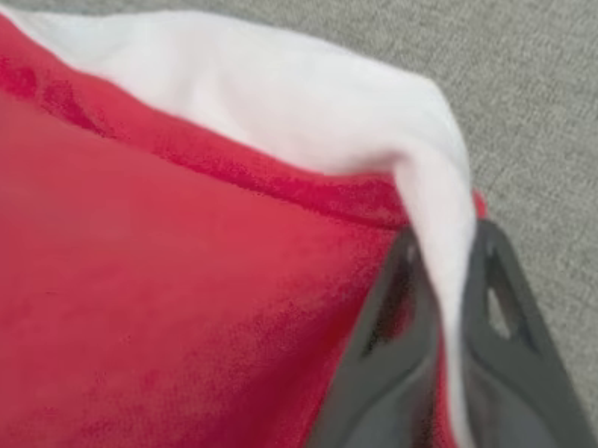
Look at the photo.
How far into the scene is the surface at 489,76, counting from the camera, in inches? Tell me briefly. That's 6.2 in.
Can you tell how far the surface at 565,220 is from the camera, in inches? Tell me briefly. I'd say 5.6 in.
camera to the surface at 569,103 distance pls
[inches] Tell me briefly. The depth is 6.0 in.
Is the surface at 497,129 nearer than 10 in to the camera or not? Yes.
